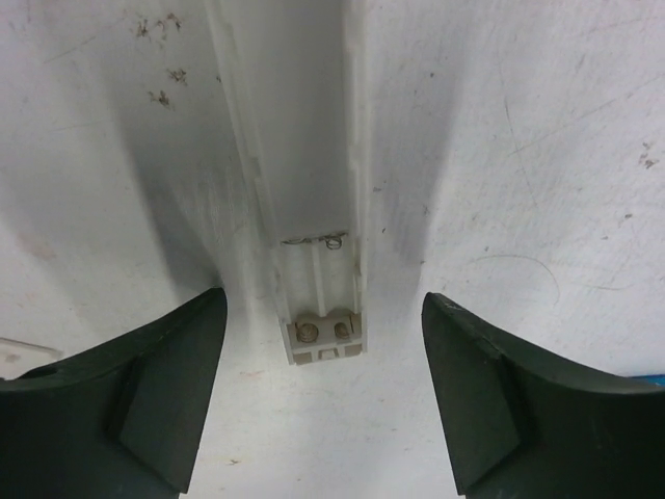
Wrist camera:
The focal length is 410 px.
farther item, the point at <350, 381> vs the point at <108, 80> - the point at <350, 381>
sensor-to-point at <643, 200> distance - 148 millimetres
range to the point at <156, 399> - 90 millimetres
point-to-point distance the point at <28, 267>–the point at <114, 162> - 52 millimetres
the point at <114, 162> depth (from camera) - 110 millimetres
